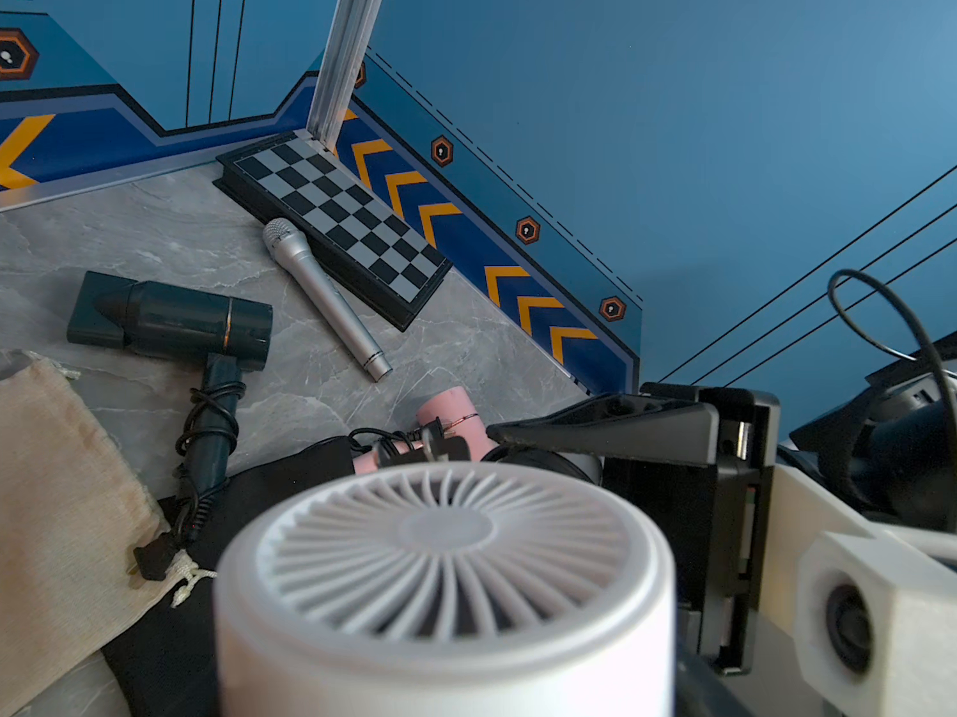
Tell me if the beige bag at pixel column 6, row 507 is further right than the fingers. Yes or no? no
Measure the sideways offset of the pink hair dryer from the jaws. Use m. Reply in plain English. 0.007 m left, roughly.
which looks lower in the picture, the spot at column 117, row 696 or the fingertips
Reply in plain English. The spot at column 117, row 696 is lower in the picture.
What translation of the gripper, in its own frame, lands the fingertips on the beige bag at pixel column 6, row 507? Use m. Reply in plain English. The gripper should go 0.322 m left, 0.128 m down and 0.171 m forward.
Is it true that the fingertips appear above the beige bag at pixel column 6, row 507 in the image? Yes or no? No.
